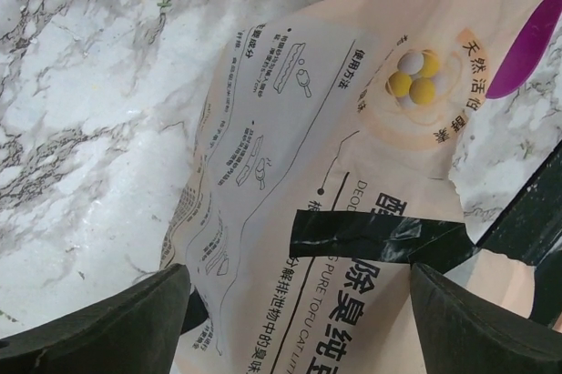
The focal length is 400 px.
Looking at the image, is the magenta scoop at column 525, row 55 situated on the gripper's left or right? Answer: My answer: right.
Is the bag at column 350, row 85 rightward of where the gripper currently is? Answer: Yep.
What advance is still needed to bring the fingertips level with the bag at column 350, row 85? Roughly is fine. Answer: 6 cm along the approach axis.
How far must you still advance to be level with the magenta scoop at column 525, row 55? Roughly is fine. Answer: Around 18 cm forward.
